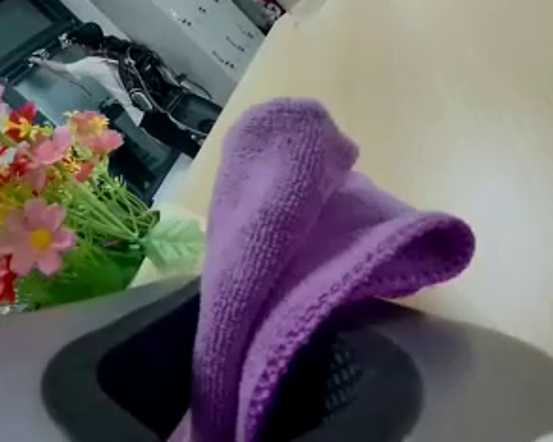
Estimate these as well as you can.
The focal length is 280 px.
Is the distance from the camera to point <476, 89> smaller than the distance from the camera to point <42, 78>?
yes

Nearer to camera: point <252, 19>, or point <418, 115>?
Point <418, 115>, I think.

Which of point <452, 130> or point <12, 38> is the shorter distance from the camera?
Closer: point <452, 130>

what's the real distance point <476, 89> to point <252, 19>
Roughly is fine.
roughly 10 feet

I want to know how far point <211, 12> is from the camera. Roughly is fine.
6 feet from the camera.

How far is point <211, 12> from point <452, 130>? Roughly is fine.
About 8 feet.

